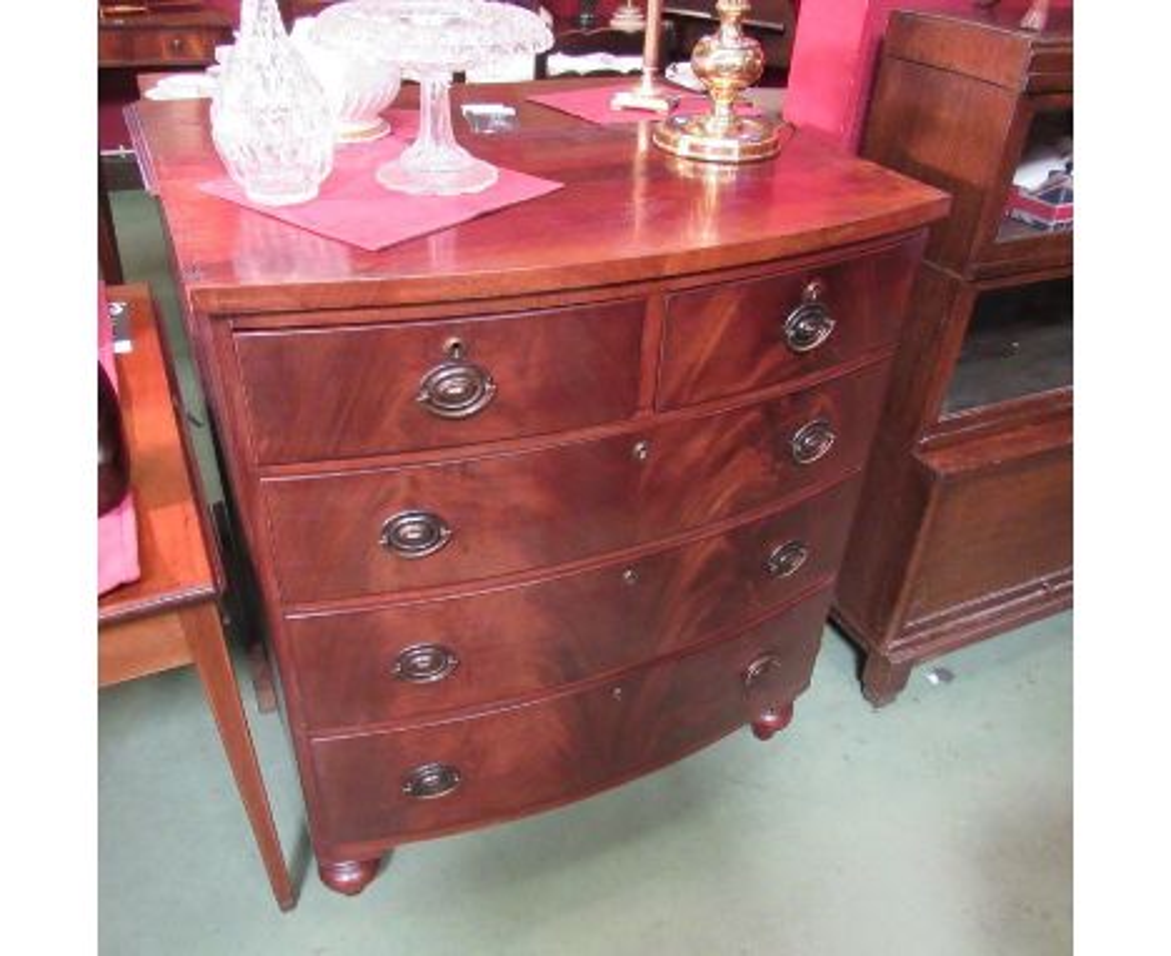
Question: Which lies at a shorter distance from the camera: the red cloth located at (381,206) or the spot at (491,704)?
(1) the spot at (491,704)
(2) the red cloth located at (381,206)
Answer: (2)

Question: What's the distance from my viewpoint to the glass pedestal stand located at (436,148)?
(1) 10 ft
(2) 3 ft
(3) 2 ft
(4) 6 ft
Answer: (4)

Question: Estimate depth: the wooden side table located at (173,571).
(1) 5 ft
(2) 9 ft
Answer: (1)

